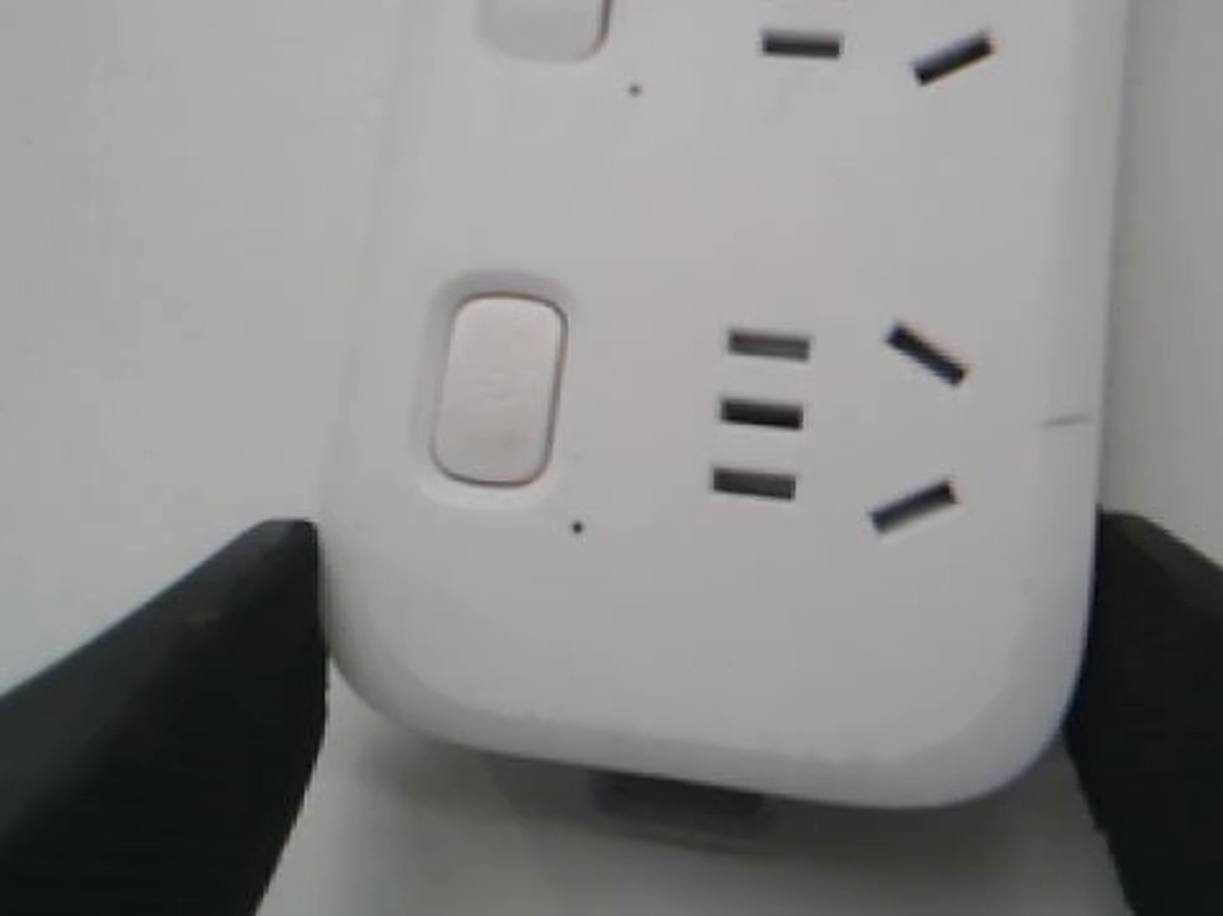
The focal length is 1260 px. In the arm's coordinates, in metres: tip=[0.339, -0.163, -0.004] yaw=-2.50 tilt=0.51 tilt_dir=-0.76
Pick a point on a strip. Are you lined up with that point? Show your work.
Strip: at (720, 203)
Going straight down, the gripper lands at: (706, 660)
Gap right in the image ≈ 0.003 m
Gap up in the image ≈ 0.040 m
Image right, in the arm's axes = (cos(yaw), sin(yaw)) = (cos(-2.50), sin(-2.50)) = (-0.801, -0.598)
Image up, in the arm's axes = (-sin(yaw), cos(yaw)) = (0.598, -0.801)
Move = gap right · image right + gap up · image up = 0.003 · (-0.801, -0.598) + 0.040 · (0.598, -0.801) = (0.022, -0.034) m
Goal = tip + move = (0.339, -0.163) + (0.022, -0.034) = (0.361, -0.197) m
Distance to move = √(0.022² + (-0.034)²) = 0.040 m
Lined up (within 0.02 m)? 0.040 ≥ 0.02, so no
